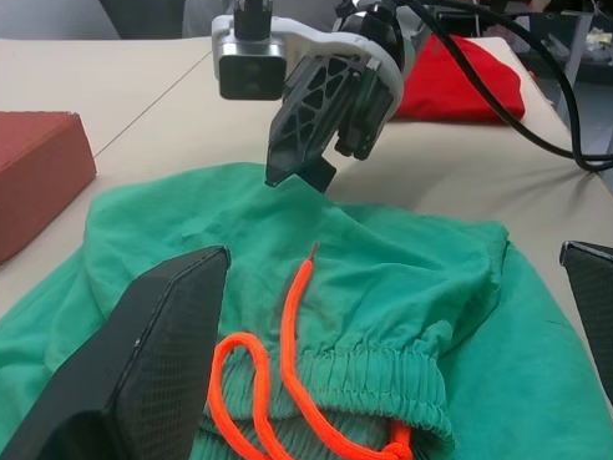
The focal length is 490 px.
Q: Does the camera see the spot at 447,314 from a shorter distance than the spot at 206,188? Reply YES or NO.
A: YES
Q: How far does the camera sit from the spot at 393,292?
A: 8.3 inches
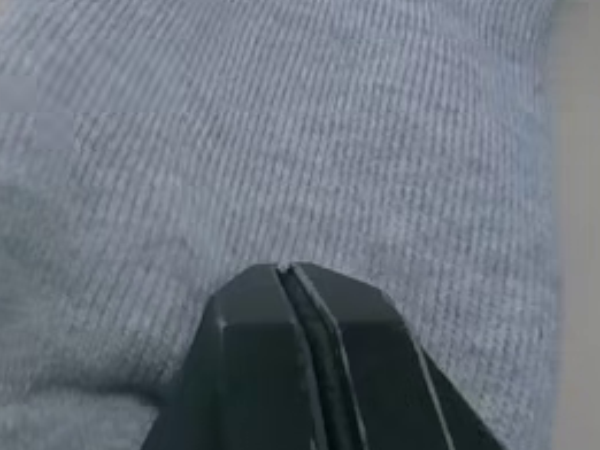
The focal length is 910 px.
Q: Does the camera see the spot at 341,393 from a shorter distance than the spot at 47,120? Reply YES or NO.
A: YES
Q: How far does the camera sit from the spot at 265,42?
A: 4.9 inches
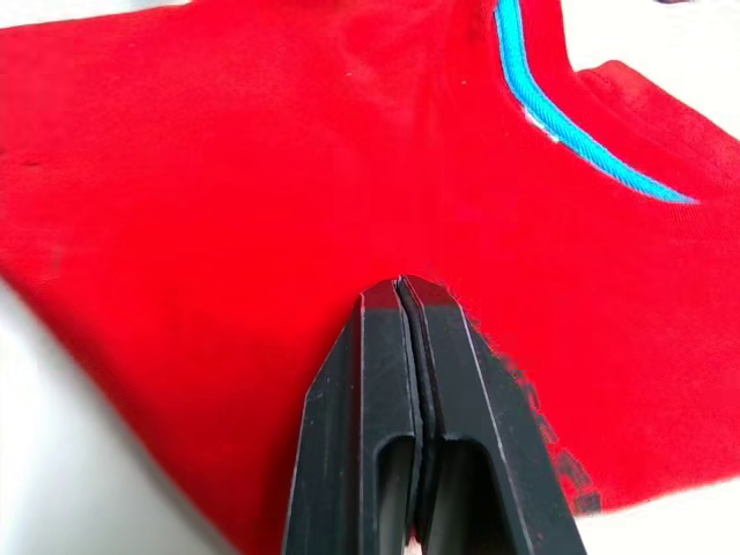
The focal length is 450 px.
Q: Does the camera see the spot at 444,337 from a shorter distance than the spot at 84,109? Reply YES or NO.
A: YES
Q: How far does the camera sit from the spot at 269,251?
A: 4.0 inches
